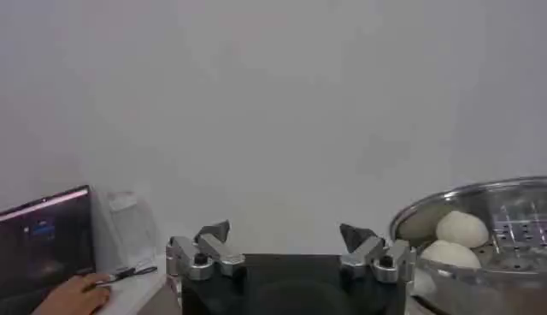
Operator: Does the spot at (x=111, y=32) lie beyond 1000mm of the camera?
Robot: no
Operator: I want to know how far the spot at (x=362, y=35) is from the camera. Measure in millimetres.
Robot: 639
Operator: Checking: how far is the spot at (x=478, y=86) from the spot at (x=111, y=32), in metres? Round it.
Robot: 0.90
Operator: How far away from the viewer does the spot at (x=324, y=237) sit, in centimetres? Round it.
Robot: 72
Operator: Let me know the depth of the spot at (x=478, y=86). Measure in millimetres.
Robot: 619
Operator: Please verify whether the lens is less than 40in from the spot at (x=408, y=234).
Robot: yes
